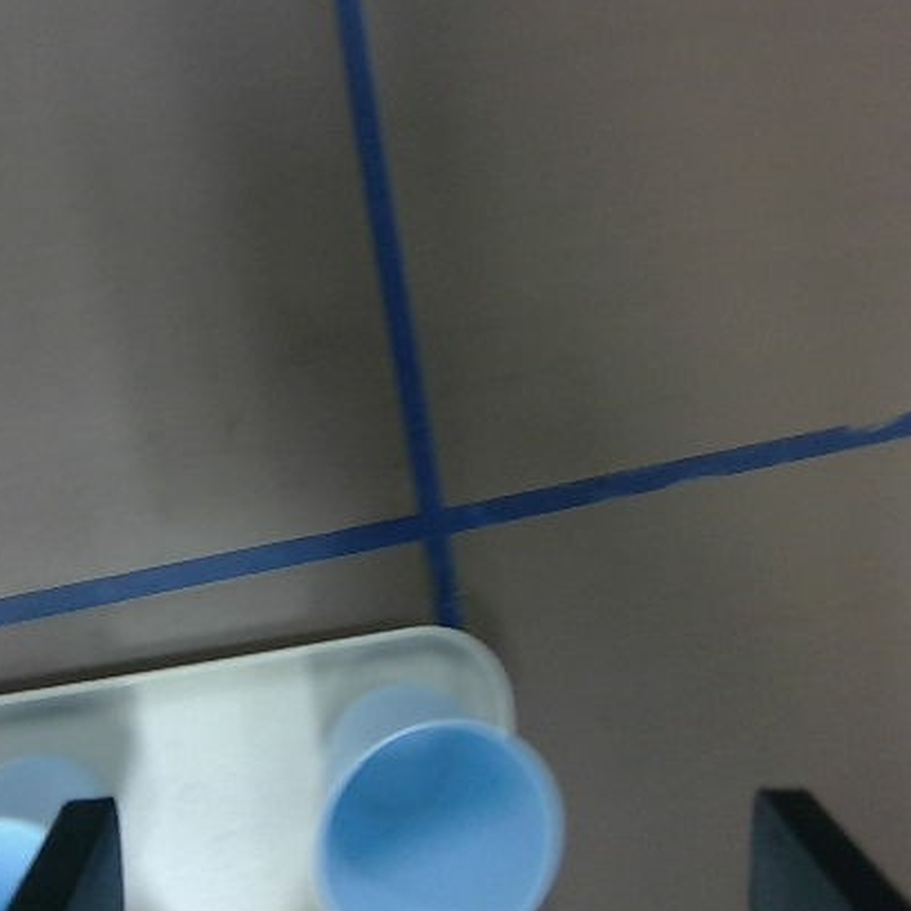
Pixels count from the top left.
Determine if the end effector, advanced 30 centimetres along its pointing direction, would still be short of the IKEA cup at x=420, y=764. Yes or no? no
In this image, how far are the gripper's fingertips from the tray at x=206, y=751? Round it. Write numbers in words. twenty-five centimetres
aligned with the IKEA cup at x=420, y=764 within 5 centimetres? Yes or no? no
